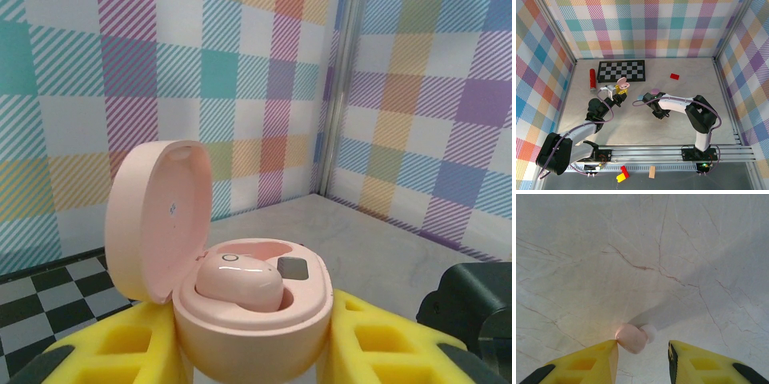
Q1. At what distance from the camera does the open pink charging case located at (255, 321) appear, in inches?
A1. 2.4

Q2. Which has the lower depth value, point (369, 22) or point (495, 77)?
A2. point (495, 77)

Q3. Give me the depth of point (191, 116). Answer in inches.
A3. 23.6

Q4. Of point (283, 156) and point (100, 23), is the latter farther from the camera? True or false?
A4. false

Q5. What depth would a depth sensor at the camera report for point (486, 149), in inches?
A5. 25.5

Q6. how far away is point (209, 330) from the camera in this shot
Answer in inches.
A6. 2.4

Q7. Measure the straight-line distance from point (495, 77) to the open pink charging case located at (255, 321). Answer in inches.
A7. 30.8

